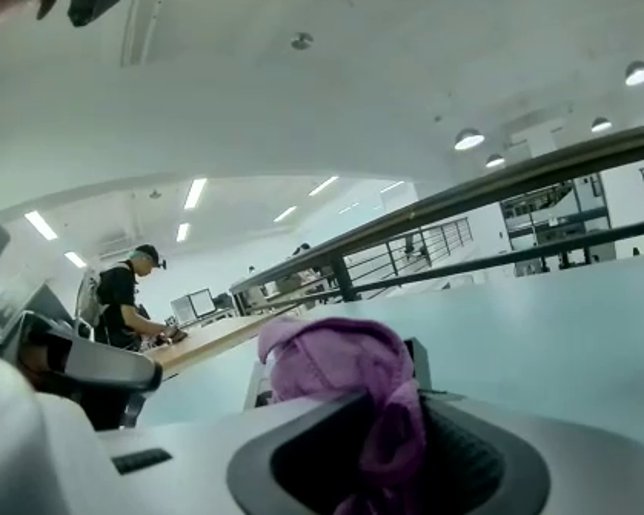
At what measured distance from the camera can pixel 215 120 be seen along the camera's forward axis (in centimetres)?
228.3

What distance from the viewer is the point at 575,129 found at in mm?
2719

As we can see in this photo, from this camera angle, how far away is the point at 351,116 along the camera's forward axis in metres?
3.156

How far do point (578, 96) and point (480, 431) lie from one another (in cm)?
608.2

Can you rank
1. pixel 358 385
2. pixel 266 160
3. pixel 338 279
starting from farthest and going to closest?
pixel 266 160
pixel 338 279
pixel 358 385

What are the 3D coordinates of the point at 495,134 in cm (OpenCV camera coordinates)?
(374.2, -296.1, 397.6)

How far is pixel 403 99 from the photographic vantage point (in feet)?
10.561

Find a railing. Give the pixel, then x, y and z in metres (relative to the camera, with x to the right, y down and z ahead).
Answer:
(589,171), at (0.582, -0.220, 0.286)

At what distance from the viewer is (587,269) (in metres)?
0.266

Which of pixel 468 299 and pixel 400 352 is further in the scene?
pixel 468 299

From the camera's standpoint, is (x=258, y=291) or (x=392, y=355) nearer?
(x=392, y=355)

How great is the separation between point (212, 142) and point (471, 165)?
571.6cm

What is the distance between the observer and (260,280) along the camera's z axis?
1.659 metres

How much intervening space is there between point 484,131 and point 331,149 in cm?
368.4

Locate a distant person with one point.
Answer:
(128,286)

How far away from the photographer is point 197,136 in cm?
220.5

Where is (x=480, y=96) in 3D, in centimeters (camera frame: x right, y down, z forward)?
(255.7, -296.7, 300.0)

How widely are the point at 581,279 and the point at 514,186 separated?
28.6 cm

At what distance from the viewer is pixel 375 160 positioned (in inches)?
143.42
